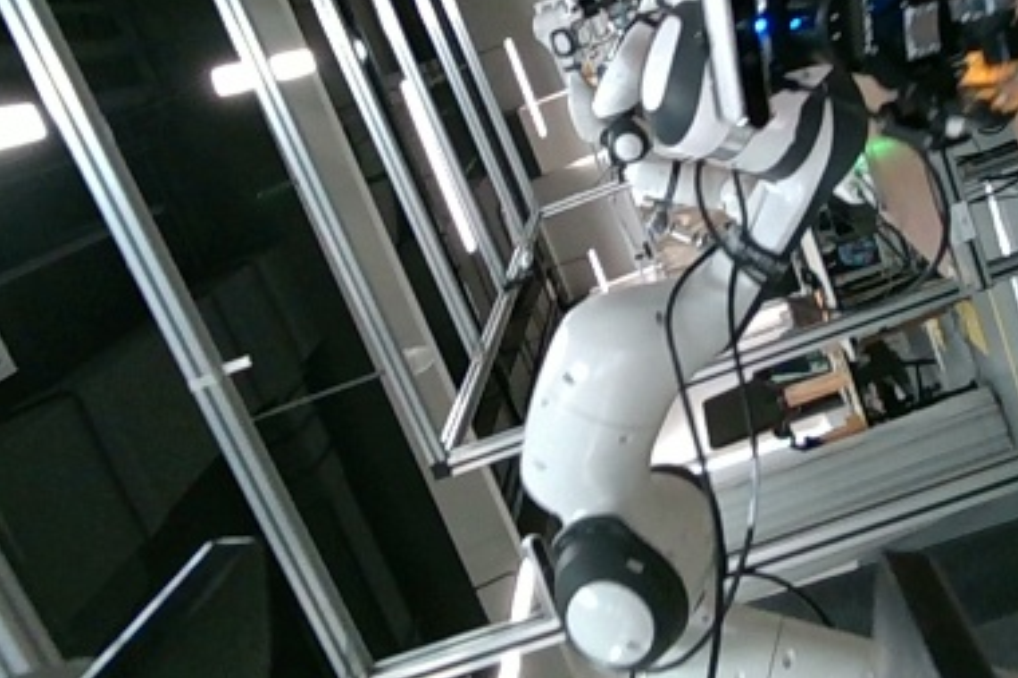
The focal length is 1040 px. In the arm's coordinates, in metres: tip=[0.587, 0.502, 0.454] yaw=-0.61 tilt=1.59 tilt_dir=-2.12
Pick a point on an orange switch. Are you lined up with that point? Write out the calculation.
Orange switch: at (1016, 79)
Spot straight below the gripper: right of the picture
Gap right in the picture: about 0.025 m (measured parallel to the ground, though from here the point appears left of the landing spot)
Gap up in the picture: about -0.374 m
Picture right, in the arm's axes = (cos(yaw), sin(yaw)) = (cos(-0.61), sin(-0.61)) = (0.820, -0.573)
Picture up, in the arm's axes = (-sin(yaw), cos(yaw)) = (0.573, 0.820)
Move = gap right * picture right + gap up * picture up = 0.025 * (0.820, -0.573) + (-0.374) * (0.573, 0.820) = (-0.194, -0.321) m
Goal = tip + move = (0.587, 0.502) + (-0.194, -0.321) = (0.393, 0.181) m
Distance to move = sqrt((-0.194)^2 + (-0.321)^2) = 0.375 m
Lined up (within 0.02 m)? 0.375 >= 0.02, so no
